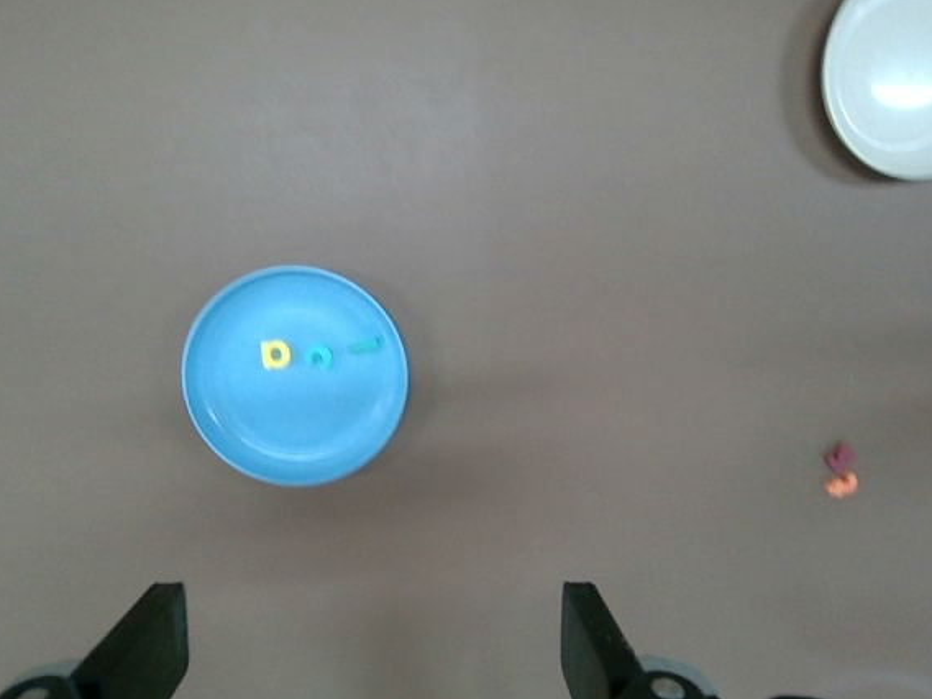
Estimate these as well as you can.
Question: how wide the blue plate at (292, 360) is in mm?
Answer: about 199mm

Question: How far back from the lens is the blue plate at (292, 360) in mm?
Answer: about 578mm

